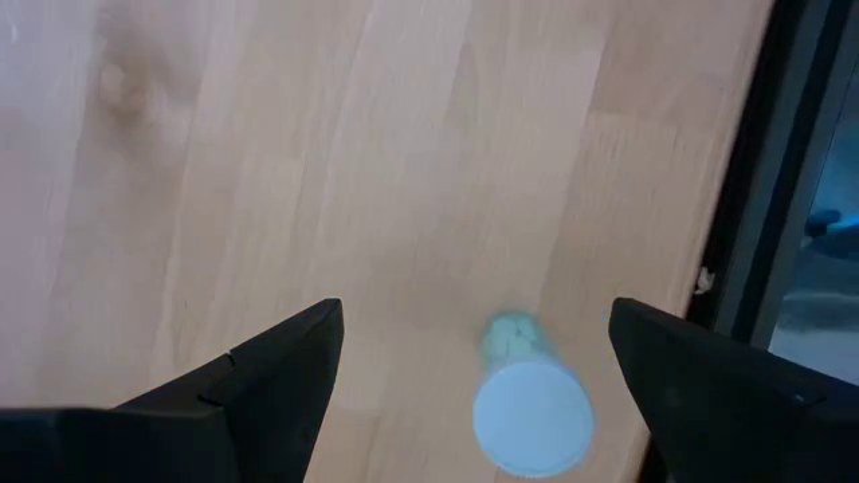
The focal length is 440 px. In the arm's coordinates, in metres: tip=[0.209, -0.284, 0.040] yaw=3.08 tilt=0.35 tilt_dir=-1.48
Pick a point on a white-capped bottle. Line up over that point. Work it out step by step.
White-capped bottle: at (530, 403)
Spot straight below the gripper: (469, 297)
Error right in the picture ≈ 0.012 m
Error up in the picture ≈ -0.016 m
Picture right, in the arm's axes = (cos(yaw), sin(yaw)) = (cos(3.08), sin(3.08)) = (-0.998, 0.062)
Picture up, in the arm's axes = (-sin(yaw), cos(yaw)) = (-0.062, -0.998)
Move = error right × picture right + error up × picture up = 0.012 × (-0.998, 0.062) + (-0.016) × (-0.062, -0.998) = (-0.011, 0.017) m
Goal = tip + move = (0.209, -0.284) + (-0.011, 0.017) = (0.198, -0.267) m
Distance to move = √((-0.011)² + 0.017²) = 0.02025 m
Already lined up (within 0.02 m)? 0.02025 ≥ 0.02, so no
